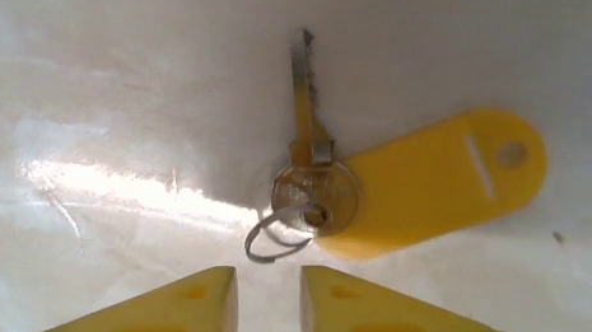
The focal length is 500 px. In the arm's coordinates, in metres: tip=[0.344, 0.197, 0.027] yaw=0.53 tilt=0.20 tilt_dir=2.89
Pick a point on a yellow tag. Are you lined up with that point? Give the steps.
Yellow tag: pixel (432, 185)
Spot straight below the gripper: (280, 236)
Offset right in the picture ~ 0.030 m
Offset up in the picture ~ 0.016 m
Picture right, in the arm's axes = (cos(yaw), sin(yaw)) = (cos(0.53), sin(0.53)) = (0.863, 0.506)
Picture up, in the arm's axes = (-sin(yaw), cos(yaw)) = (-0.506, 0.863)
Move = offset right * picture right + offset up * picture up = 0.030 * (0.863, 0.506) + 0.016 * (-0.506, 0.863) = (0.018, 0.029) m
Goal = tip + move = (0.344, 0.197) + (0.018, 0.029) = (0.362, 0.226) m
Length of the move = sqrt(0.018**2 + 0.029**2) = 0.034 m
Lined up (within 0.02 m)? 0.034 >= 0.02, so no
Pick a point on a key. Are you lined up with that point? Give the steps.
Key: pixel (304, 108)
Spot straight below the gripper: (280, 236)
Offset right in the picture ~ 0.004 m
Offset up in the picture ~ 0.031 m
Picture right, in the arm's axes = (cos(yaw), sin(yaw)) = (cos(0.53), sin(0.53)) = (0.863, 0.506)
Picture up, in the arm's axes = (-sin(yaw), cos(yaw)) = (-0.506, 0.863)
Move = offset right * picture right + offset up * picture up = 0.004 * (0.863, 0.506) + 0.031 * (-0.506, 0.863) = (-0.012, 0.029) m
Goal = tip + move = (0.344, 0.197) + (-0.012, 0.029) = (0.332, 0.226) m
Length of the move = sqrt((-0.012)**2 + 0.029**2) = 0.031 m
Lined up (within 0.02 m)? 0.031 >= 0.02, so no
